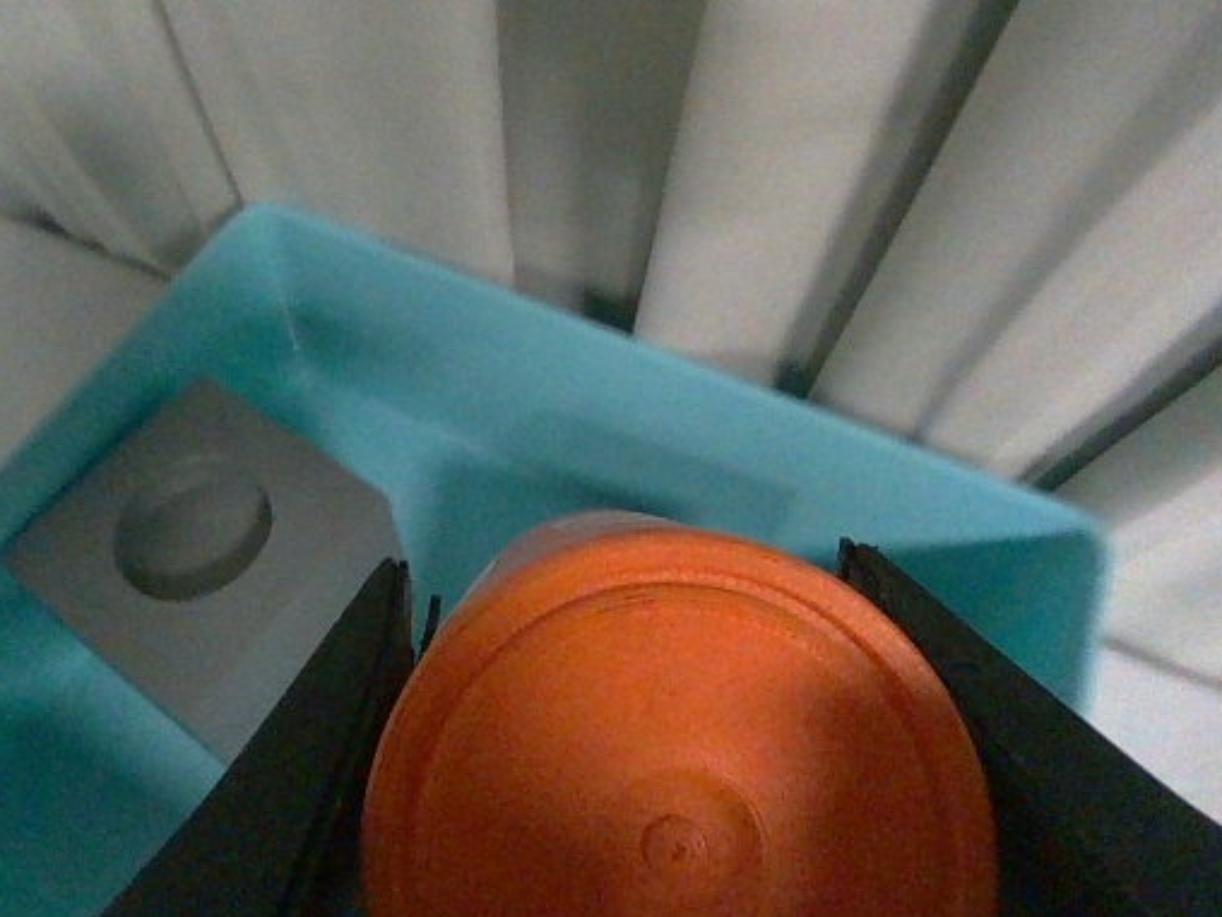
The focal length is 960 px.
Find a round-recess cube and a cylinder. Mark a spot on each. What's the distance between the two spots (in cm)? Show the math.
Round-recess cube: pixel (191, 547), depth ≈ 31.1 cm
Cylinder: pixel (677, 723), depth ≈ 7.1 cm
Offset in the image plane ≈ 12.1 cm
Depth offset = 31.1 - 7.1 = 24.0 cm
Straight-line distance = √(offset in the image plane² + depth offset²) = √(12.1² + 24.0²) = 26.9 cm
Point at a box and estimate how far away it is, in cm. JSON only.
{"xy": [463, 352], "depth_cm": 36.6}
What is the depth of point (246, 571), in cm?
30.7
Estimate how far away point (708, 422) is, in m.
0.322
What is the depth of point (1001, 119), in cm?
21.6
